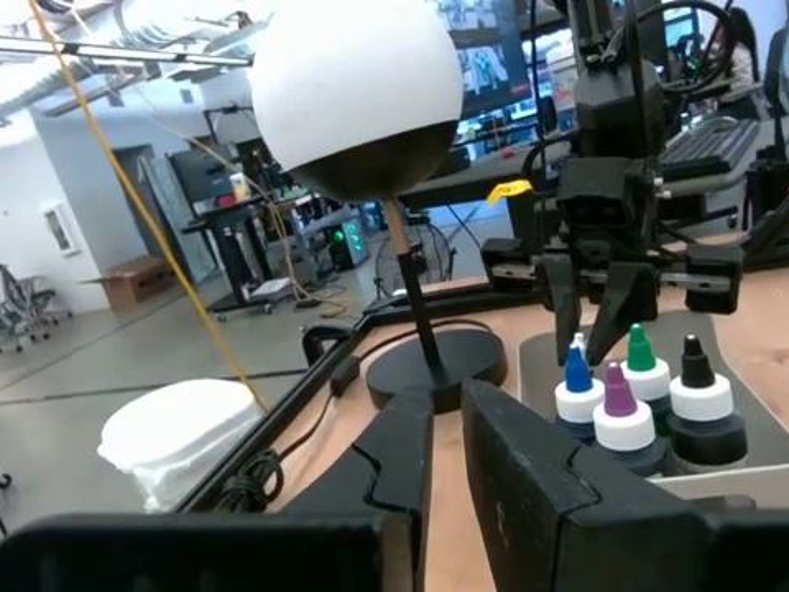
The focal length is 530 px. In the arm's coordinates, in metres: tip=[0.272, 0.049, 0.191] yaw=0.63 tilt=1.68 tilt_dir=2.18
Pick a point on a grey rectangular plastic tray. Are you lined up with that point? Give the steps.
Grey rectangular plastic tray: pixel (784, 477)
Where the gripper would land if lowered vertically: below the picture
Offset right in the picture ≈ 0.136 m
Offset up in the picture ≈ 0.106 m
Picture right, in the arm's axes = (cos(yaw), sin(yaw)) = (cos(0.63), sin(0.63)) = (0.808, 0.589)
Picture up, in the arm's axes = (-sin(yaw), cos(yaw)) = (-0.589, 0.808)
Move = offset right × picture right + offset up × picture up = 0.136 × (0.808, 0.589) + 0.106 × (-0.589, 0.808) = (0.047, 0.166) m
New position = tip + move = (0.272, 0.049) + (0.047, 0.166) = (0.319, 0.215) m
Distance to move = √(0.047² + 0.166²) = 0.173 m
Lined up (within 0.02 m)? 0.173 ≥ 0.02, so no
